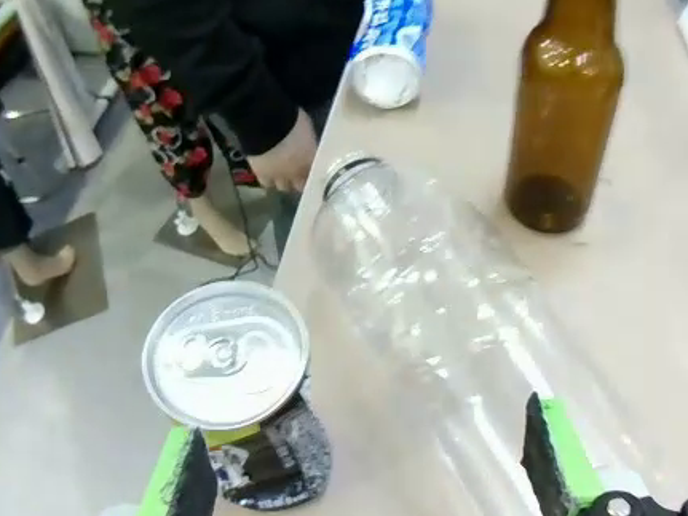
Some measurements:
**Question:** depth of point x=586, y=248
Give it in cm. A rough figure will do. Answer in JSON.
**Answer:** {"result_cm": 31}

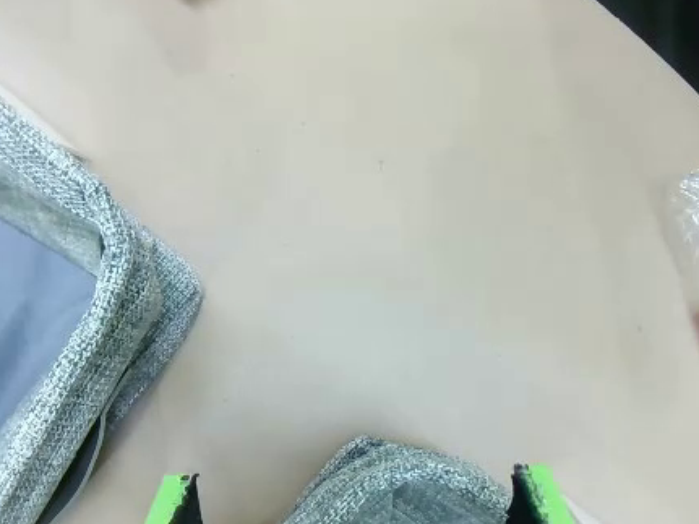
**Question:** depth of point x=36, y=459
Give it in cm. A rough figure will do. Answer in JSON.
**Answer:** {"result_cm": 16}

